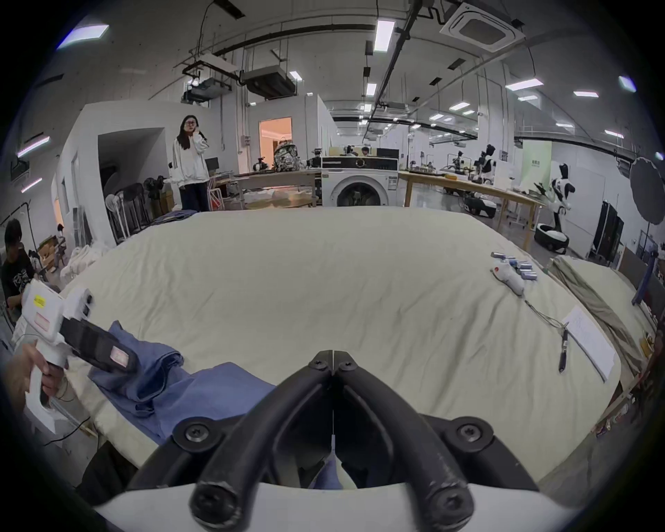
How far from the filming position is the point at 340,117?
6781mm

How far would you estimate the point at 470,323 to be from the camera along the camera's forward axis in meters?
0.290

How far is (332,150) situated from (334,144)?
38.45 inches

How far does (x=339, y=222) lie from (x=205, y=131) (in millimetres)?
6338

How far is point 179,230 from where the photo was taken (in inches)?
30.19

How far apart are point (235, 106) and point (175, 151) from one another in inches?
181.47

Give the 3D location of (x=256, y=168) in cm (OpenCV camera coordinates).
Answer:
(-142.3, -181.1, 321.4)

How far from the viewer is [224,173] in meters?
4.771

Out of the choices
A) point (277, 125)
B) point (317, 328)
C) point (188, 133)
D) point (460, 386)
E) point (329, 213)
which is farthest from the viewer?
point (277, 125)

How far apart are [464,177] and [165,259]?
2.271 meters

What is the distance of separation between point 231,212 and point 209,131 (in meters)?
5.844

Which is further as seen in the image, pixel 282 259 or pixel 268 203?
pixel 268 203

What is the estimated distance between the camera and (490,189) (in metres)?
1.252

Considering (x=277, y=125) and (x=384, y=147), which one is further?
(x=384, y=147)

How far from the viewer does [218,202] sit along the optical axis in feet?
12.871

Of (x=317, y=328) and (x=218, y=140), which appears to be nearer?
(x=317, y=328)

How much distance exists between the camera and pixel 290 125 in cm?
520.9

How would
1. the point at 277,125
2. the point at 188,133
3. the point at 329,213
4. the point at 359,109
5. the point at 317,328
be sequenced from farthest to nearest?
the point at 359,109
the point at 277,125
the point at 188,133
the point at 329,213
the point at 317,328

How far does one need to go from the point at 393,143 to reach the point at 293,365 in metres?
8.513

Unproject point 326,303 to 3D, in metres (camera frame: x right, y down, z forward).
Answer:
(-0.011, 0.070, 0.363)

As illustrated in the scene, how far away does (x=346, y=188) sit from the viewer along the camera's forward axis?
4.752ft

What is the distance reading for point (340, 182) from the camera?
1413 mm

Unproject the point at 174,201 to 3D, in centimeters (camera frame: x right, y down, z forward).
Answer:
(-392.6, -161.7, 370.2)
